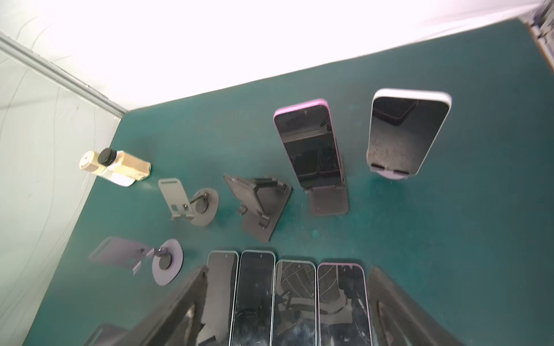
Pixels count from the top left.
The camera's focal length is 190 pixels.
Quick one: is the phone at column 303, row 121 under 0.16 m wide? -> yes
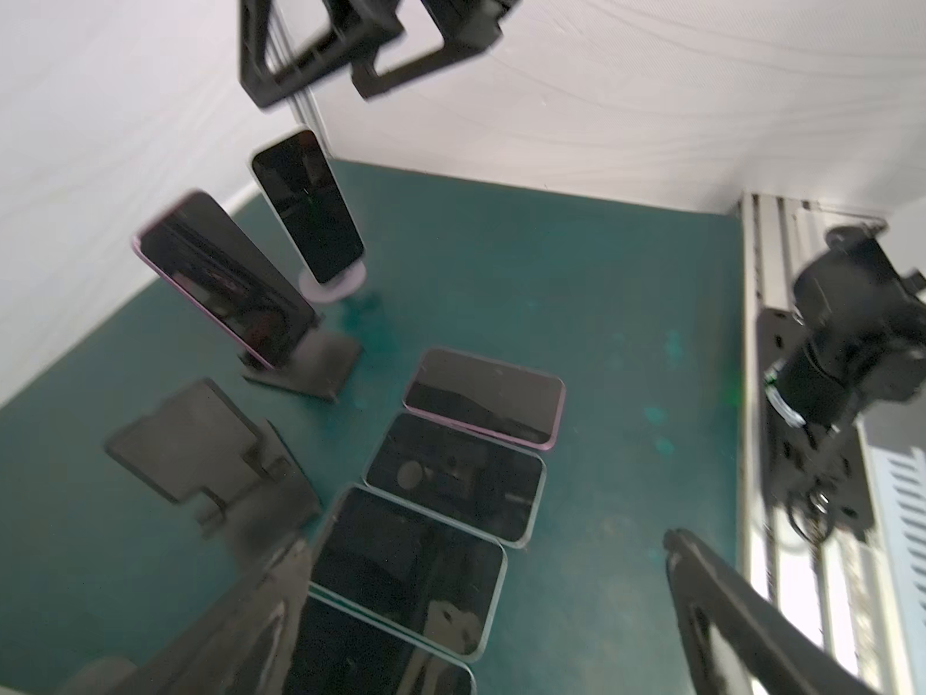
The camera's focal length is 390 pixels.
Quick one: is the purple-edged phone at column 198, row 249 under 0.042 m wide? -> no
